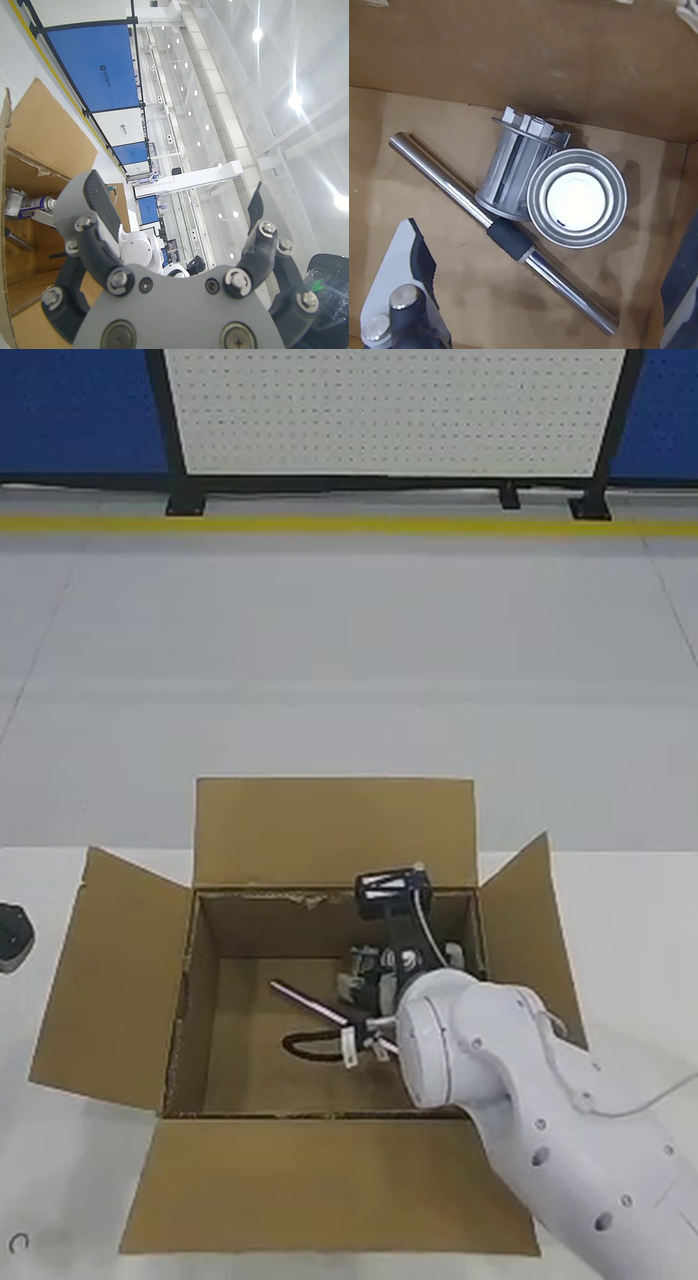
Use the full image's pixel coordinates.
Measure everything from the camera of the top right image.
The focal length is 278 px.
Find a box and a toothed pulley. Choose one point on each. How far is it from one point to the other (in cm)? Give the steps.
Box: pixel (552, 76), depth ~ 12.3 cm
Toothed pulley: pixel (510, 169), depth ~ 17.7 cm
Offset across the image ~ 4.8 cm
Depth offset = 17.7 - 12.3 = 5.4 cm
Distance = sqrt(offset across the image**2 + depth offset**2) = sqrt(4.8**2 + 5.4**2) = 7.2 cm
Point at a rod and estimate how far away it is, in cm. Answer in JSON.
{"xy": [576, 297], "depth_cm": 20.8}
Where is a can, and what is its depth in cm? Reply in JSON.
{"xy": [576, 200], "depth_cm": 11.4}
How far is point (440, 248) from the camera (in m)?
0.226
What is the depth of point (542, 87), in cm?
14.1
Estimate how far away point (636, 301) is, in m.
0.219
